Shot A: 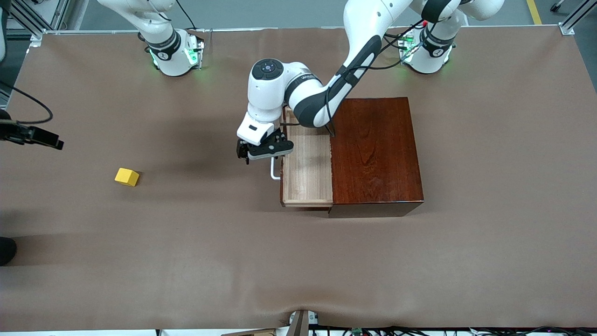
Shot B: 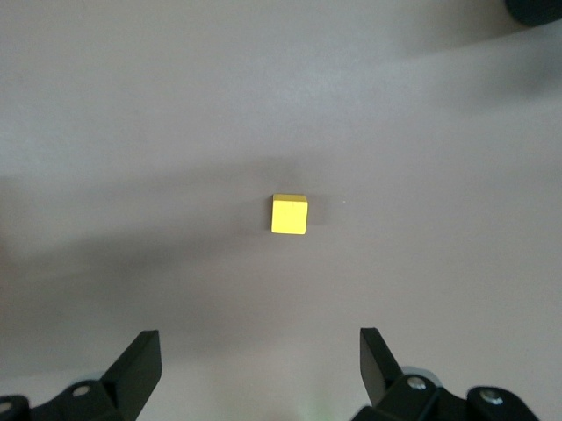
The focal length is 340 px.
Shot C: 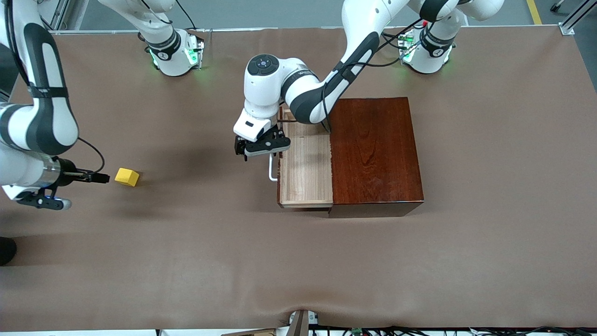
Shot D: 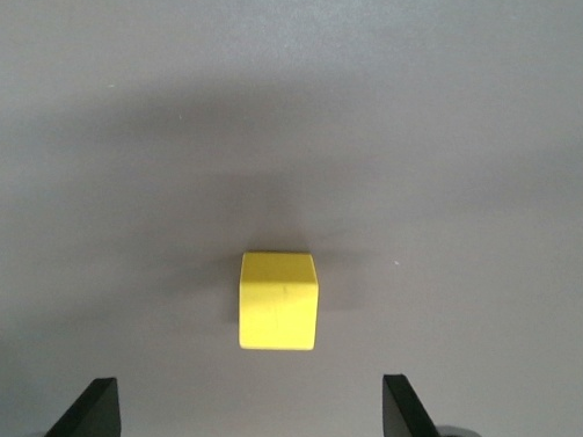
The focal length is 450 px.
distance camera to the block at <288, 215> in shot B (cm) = 49.7
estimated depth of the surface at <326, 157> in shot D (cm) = 30.6
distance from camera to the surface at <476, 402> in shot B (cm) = 9.6
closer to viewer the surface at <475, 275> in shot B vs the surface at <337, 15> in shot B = surface at <337, 15> in shot B
